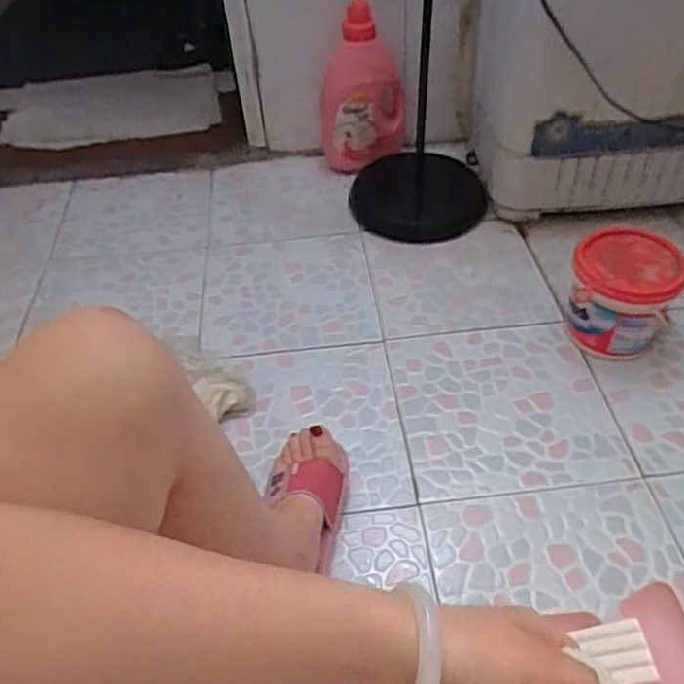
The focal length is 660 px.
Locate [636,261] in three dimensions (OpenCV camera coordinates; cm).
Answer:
(42.5, -11.5, 93.5)

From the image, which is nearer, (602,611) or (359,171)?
(602,611)

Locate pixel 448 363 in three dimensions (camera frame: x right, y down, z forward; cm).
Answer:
(15.9, 3.3, 98.1)

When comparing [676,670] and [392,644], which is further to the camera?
[676,670]

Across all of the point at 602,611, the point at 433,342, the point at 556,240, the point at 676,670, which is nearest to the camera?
the point at 676,670

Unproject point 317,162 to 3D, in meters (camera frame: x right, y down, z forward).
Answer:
(-0.048, -0.347, 1.270)

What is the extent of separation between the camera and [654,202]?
1149 mm

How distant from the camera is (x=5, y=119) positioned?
4.067 ft

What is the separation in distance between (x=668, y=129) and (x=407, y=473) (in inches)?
27.54

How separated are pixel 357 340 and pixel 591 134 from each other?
0.51 metres

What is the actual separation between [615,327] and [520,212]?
33.6cm

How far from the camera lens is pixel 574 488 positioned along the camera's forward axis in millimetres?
830

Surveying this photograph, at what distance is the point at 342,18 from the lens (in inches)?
42.12

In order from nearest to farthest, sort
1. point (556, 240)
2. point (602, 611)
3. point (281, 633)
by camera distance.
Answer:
point (281, 633) → point (602, 611) → point (556, 240)

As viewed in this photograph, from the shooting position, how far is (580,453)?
86.0 cm

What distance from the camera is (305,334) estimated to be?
3.373 ft

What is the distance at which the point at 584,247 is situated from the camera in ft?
3.07

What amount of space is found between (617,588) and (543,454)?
18.4 centimetres

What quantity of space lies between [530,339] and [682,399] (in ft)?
0.74

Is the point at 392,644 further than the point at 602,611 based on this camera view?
No

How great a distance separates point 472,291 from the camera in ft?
3.52

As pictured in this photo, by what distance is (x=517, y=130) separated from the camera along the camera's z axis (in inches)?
49.32

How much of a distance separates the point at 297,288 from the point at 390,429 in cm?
31.0
